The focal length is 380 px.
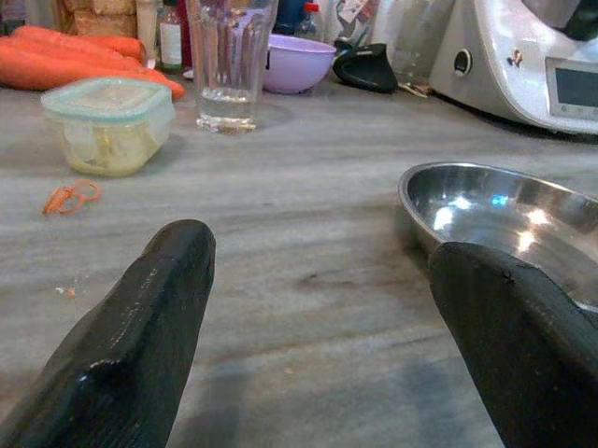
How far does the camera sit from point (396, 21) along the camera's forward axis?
0.634 m

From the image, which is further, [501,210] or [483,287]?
[501,210]

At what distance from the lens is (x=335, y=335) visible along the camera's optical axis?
15.9 cm

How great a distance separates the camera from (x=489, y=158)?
0.394 m

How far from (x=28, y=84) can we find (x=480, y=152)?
46.8 centimetres

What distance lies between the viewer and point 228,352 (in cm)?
14.5

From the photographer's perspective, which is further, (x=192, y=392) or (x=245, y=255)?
(x=245, y=255)

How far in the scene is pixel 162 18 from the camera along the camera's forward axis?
509mm

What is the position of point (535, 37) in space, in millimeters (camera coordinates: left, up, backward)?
(-304, 243, -498)

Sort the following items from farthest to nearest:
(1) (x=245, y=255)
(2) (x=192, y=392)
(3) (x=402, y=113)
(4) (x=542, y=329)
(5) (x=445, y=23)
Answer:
(5) (x=445, y=23), (3) (x=402, y=113), (1) (x=245, y=255), (2) (x=192, y=392), (4) (x=542, y=329)

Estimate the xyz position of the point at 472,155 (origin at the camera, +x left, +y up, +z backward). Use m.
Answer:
(-0.175, 0.070, -0.396)

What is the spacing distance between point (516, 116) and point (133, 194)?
486mm

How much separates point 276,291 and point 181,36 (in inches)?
18.60

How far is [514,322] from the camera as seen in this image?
0.070 metres

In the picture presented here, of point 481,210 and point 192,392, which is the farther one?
point 481,210

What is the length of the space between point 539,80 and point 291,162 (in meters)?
0.382

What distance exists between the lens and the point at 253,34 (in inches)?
12.60

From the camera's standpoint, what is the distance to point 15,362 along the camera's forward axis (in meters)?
0.130

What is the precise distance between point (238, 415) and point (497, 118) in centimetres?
57.4

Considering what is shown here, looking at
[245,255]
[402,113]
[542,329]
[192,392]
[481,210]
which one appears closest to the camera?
[542,329]

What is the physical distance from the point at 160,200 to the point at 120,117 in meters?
0.055

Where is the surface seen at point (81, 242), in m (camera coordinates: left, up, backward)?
(0.113, -0.010, -0.190)

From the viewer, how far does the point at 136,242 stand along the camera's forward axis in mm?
196
